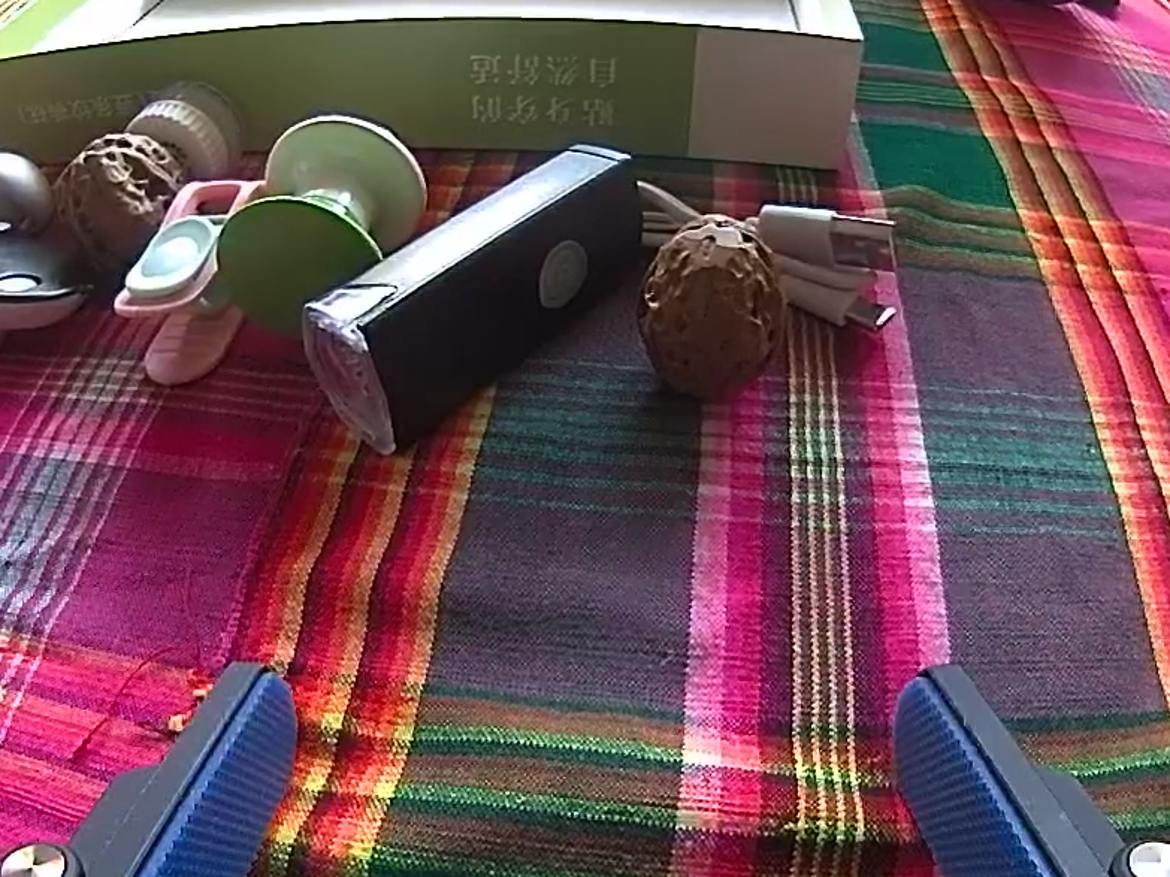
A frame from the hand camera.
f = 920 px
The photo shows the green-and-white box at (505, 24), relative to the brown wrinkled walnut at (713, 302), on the left.
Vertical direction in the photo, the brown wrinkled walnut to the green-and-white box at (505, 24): up.
